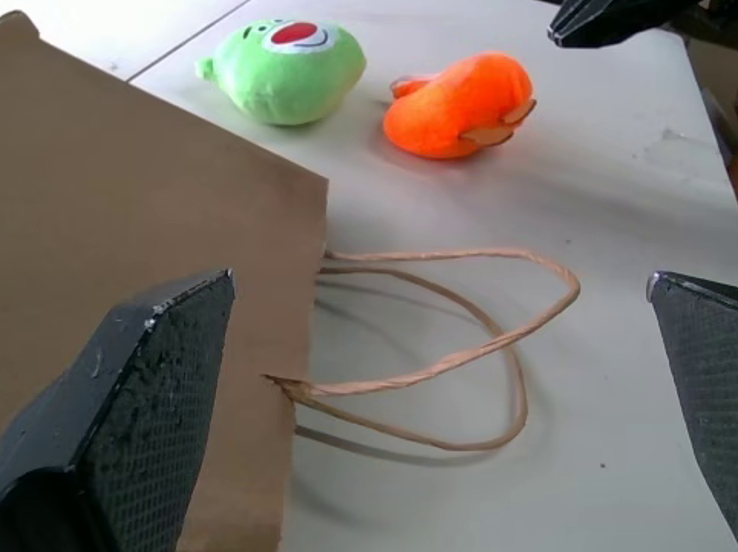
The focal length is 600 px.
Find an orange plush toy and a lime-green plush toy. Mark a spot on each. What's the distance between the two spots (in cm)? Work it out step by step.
Orange plush toy: at (464, 110), depth ≈ 33.6 cm
Lime-green plush toy: at (287, 72), depth ≈ 33.6 cm
Gap in the image plane ≈ 10.1 cm
Depth gap = 33.6 - 33.6 = 0.0 cm
Distance = √(gap in the image plane² + depth gap²) = √(10.1² + 0.0²) = 10.1 cm
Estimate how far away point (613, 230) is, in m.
0.34
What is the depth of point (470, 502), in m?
0.20
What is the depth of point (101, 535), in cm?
6.0
